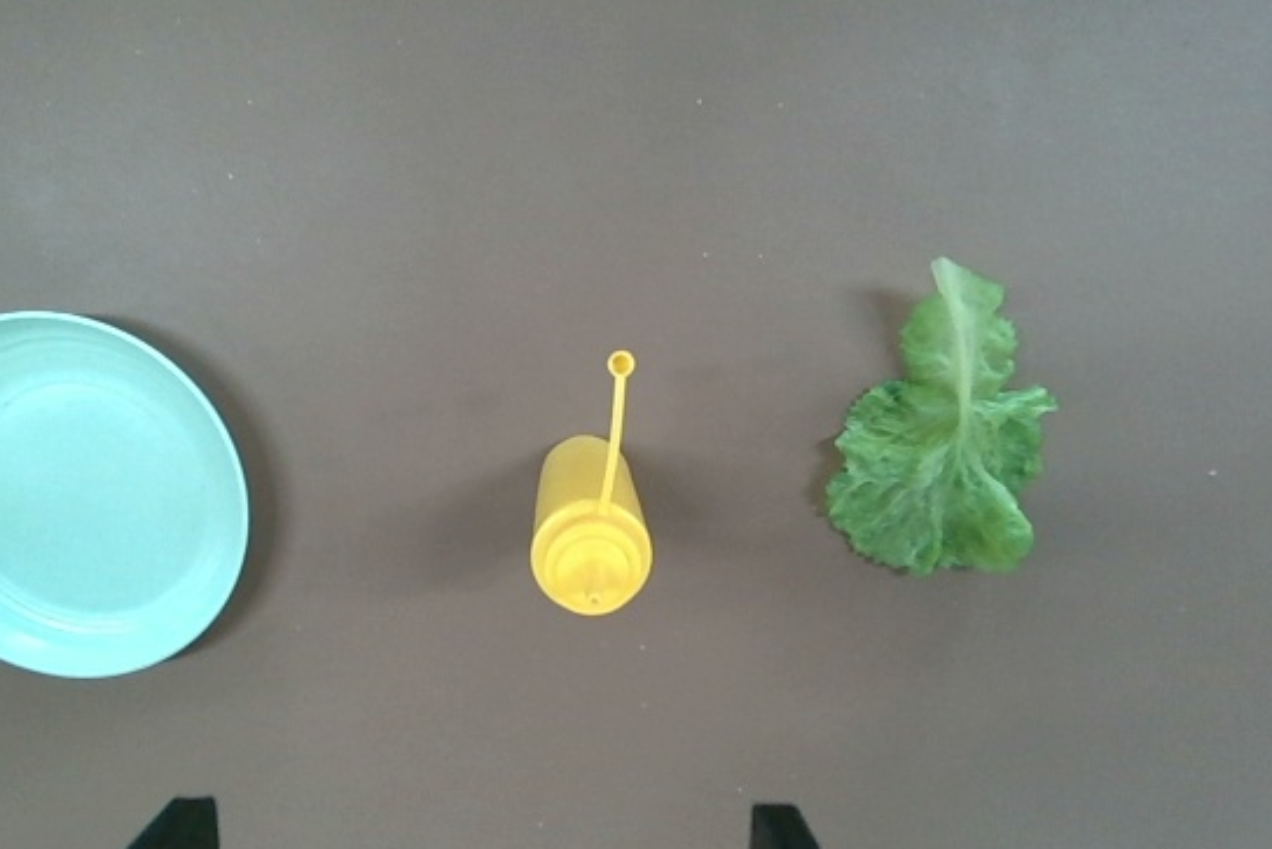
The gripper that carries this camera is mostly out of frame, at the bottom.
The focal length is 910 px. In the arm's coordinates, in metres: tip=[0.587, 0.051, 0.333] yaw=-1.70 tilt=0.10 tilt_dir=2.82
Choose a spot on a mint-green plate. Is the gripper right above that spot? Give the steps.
Mint-green plate: pixel (61, 485)
Going straight down, the gripper lands at: (531, 523)
Gap right in the picture ≈ -0.259 m
Gap up in the picture ≈ -0.002 m
Picture right, in the arm's axes = (cos(yaw), sin(yaw)) = (cos(-1.70), sin(-1.70)) = (-0.129, -0.992)
Picture up, in the arm's axes = (-sin(yaw), cos(yaw)) = (0.992, -0.129)
Move = gap right * picture right + gap up * picture up = -0.259 * (-0.129, -0.992) + (-0.002) * (0.992, -0.129) = (0.031, 0.257) m
New position = tip + move = (0.587, 0.051) + (0.031, 0.257) = (0.618, 0.308) m
Distance to move = sqrt(0.031^2 + 0.257^2) = 0.259 m
Lined up (within 0.02 m)? 0.259 >= 0.02, so no
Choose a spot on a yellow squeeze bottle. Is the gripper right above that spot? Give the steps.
Yellow squeeze bottle: pixel (590, 543)
Going straight down, the gripper lands at: (531, 523)
Gap right in the picture ≈ 0.023 m
Gap up in the picture ≈ 0.002 m
Picture right, in the arm's axes = (cos(yaw), sin(yaw)) = (cos(-1.70), sin(-1.70)) = (-0.129, -0.992)
Picture up, in the arm's axes = (-sin(yaw), cos(yaw)) = (0.992, -0.129)
Move = gap right * picture right + gap up * picture up = 0.023 * (-0.129, -0.992) + 0.002 * (0.992, -0.129) = (-0.001, -0.023) m
New position = tip + move = (0.587, 0.051) + (-0.001, -0.023) = (0.586, 0.028) m
Distance to move = sqrt((-0.001)^2 + (-0.023)^2) = 0.023 m
Lined up (within 0.02 m)? 0.023 >= 0.02, so no
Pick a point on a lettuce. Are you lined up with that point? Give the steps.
Lettuce: pixel (938, 445)
Going straight down, the gripper lands at: (531, 523)
Gap right in the picture ≈ 0.208 m
Gap up in the picture ≈ 0.016 m
Picture right, in the arm's axes = (cos(yaw), sin(yaw)) = (cos(-1.70), sin(-1.70)) = (-0.129, -0.992)
Picture up, in the arm's axes = (-sin(yaw), cos(yaw)) = (0.992, -0.129)
Move = gap right * picture right + gap up * picture up = 0.208 * (-0.129, -0.992) + 0.016 * (0.992, -0.129) = (-0.011, -0.208) m
New position = tip + move = (0.587, 0.051) + (-0.011, -0.208) = (0.576, -0.157) m
Distance to move = sqrt((-0.011)^2 + (-0.208)^2) = 0.208 m
Lined up (within 0.02 m)? 0.208 >= 0.02, so no
